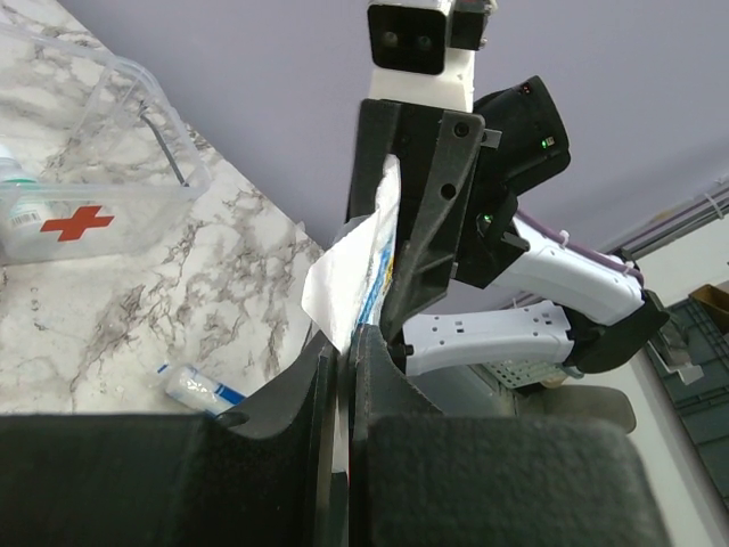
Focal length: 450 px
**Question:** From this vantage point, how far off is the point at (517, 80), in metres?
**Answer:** 0.606 m

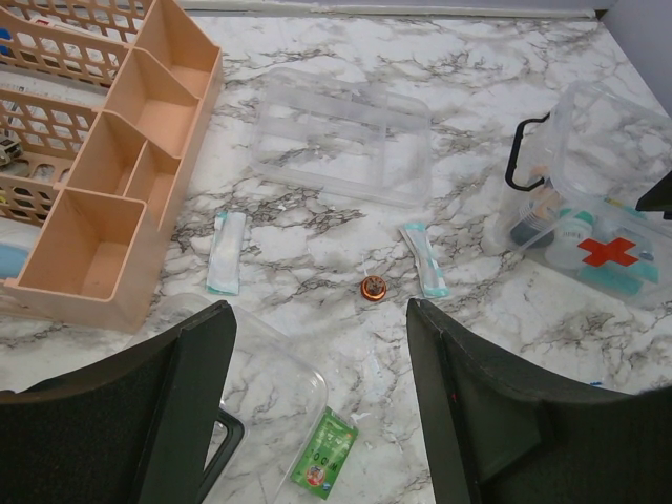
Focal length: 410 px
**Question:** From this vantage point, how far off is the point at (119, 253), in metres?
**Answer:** 0.382 m

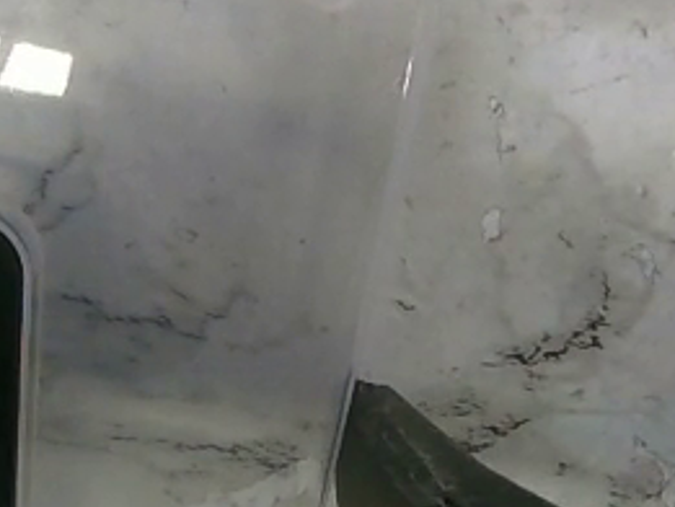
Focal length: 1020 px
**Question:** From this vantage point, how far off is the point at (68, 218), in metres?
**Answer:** 0.149 m

